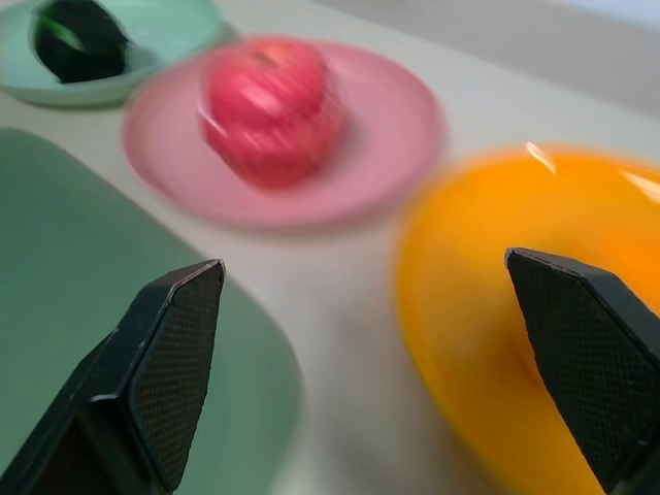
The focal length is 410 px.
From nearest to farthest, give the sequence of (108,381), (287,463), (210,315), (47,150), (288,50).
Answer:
(108,381), (210,315), (287,463), (288,50), (47,150)

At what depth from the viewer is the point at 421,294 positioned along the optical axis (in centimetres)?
17.8

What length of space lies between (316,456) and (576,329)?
0.110m

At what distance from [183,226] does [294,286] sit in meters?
0.073

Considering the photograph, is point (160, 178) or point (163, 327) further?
point (160, 178)

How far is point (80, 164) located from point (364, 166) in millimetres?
178

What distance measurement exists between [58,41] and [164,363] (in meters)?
0.289

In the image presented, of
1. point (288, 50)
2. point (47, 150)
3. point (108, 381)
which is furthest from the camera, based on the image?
point (47, 150)

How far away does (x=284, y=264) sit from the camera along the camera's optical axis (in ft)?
0.665

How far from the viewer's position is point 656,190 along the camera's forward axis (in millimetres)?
211

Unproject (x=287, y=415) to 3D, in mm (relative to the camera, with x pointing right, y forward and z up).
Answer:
(-15, 159, -66)

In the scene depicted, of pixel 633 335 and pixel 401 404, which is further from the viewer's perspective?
pixel 401 404

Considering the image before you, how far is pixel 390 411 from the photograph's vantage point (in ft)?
0.522

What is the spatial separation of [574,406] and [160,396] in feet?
0.242

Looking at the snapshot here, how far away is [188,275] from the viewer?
0.082 meters

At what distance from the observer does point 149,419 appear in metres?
0.061

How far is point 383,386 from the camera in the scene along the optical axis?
6.51 inches

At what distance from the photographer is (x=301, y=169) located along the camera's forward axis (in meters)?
0.226

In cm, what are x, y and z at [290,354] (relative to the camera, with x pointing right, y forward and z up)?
(-1.5, 17.5, -4.6)

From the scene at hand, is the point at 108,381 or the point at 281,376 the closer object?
the point at 108,381

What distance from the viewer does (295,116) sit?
0.673ft

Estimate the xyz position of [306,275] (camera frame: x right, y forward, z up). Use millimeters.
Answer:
(-9, 199, -14)
